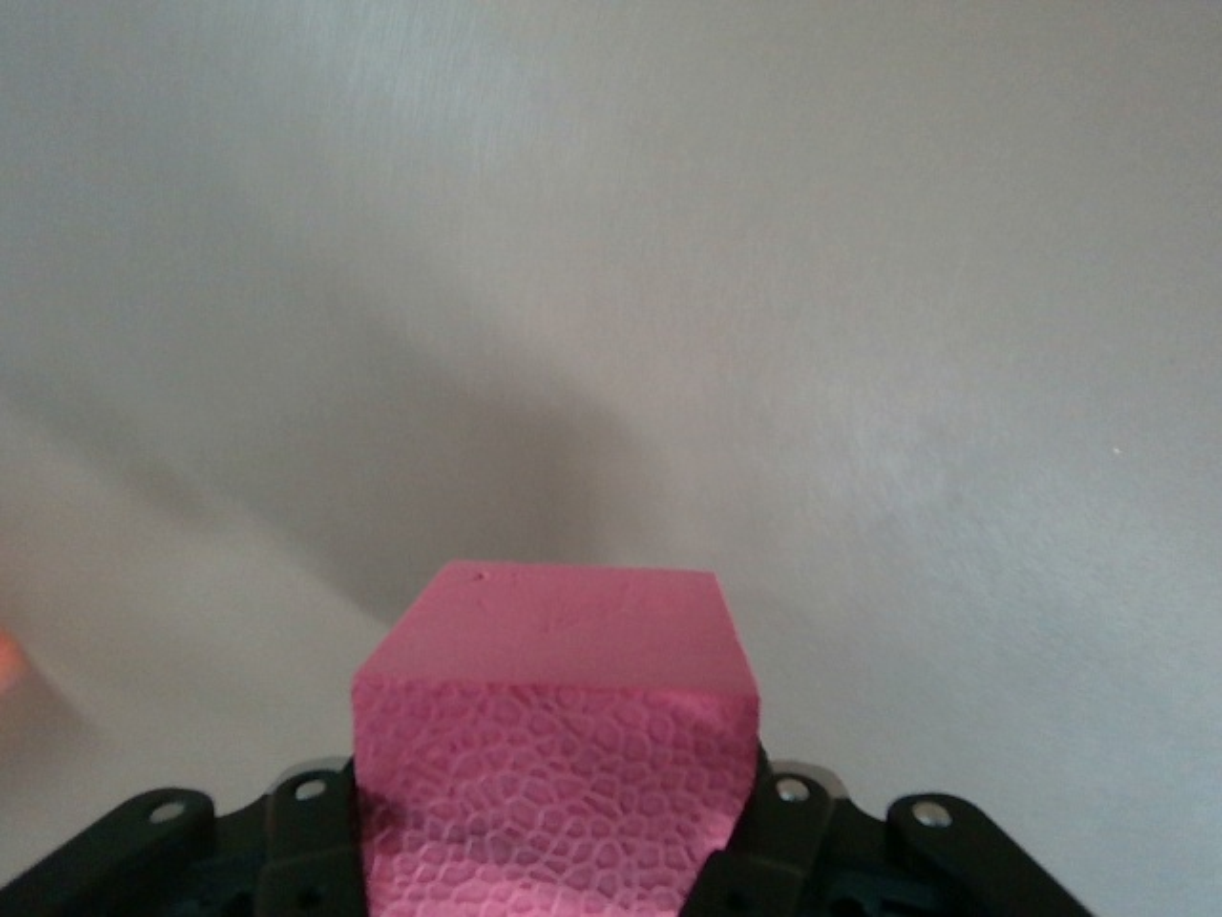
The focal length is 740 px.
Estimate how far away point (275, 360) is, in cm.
21.0
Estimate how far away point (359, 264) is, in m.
0.203
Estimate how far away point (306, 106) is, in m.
0.195
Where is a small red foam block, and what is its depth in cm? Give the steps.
Pixel: (558, 717)
Endpoints: (356, 739), (757, 739)
Size in pixels = 757 - 356 = 401 px
True size: about 5.9 cm
Distance = focal length * true size / size in pixels = 740 * 5.9 / 401 = 10.9 cm
